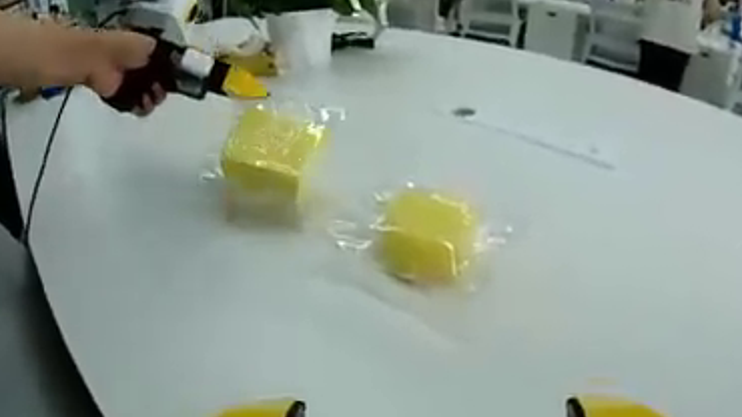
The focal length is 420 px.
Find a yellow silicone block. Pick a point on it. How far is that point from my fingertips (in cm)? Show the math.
Where the fingertips would meet: pixel (466, 390), depth ~ 12.8 cm
Yellow silicone block: pixel (430, 229), depth ~ 32.4 cm
Forward = object depth - fingertip depth = 32.4 - 12.8 = 19.6 cm
Right of the fingertips ~ -1.2 cm
Down from the fingertips ~ -4.6 cm
Total distance = sqrt(forward**2 + right**2 + down**2) = sqrt(19.6**2 + (-1.2)**2 + (-4.6)**2) = 20.2 cm
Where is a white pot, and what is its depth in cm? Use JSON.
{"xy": [299, 35], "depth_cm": 80.1}
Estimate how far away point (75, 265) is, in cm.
30.6
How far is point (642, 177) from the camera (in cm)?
50.4
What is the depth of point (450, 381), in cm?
25.3
